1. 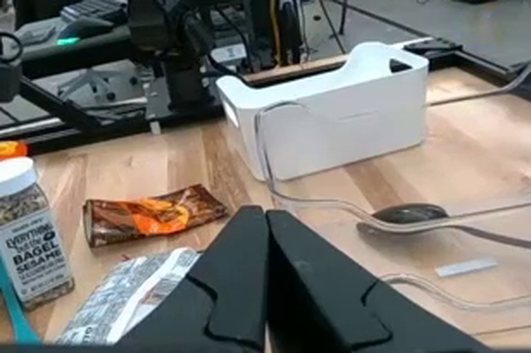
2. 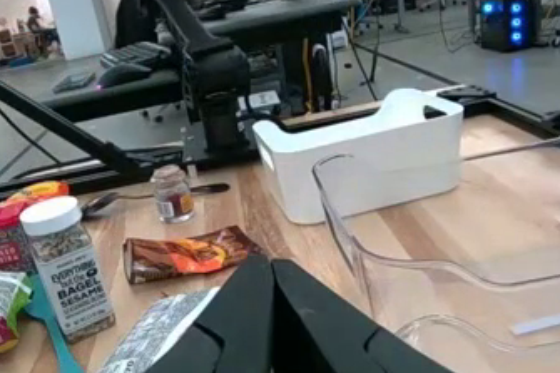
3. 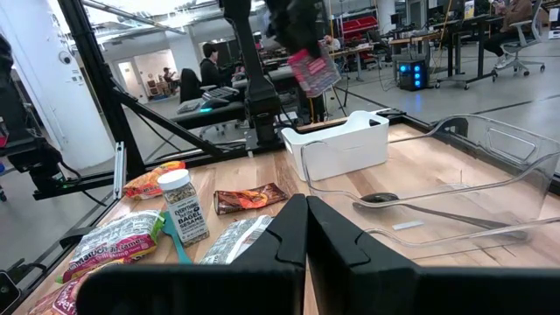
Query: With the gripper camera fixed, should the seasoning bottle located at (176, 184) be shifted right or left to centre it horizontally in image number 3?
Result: right
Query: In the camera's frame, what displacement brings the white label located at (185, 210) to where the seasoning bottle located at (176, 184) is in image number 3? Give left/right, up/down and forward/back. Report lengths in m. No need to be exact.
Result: left by 0.01 / up by 0.04 / back by 0.02
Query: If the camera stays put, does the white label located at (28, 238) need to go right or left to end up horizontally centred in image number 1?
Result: right
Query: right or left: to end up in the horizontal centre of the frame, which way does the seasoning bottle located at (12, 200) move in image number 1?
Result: right
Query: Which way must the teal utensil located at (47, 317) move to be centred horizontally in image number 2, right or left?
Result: right
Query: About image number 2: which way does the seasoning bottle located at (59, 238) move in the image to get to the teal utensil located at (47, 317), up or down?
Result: down
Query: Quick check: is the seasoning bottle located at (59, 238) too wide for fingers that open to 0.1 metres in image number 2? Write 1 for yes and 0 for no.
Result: 0
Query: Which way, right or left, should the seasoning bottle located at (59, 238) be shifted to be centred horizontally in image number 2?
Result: right
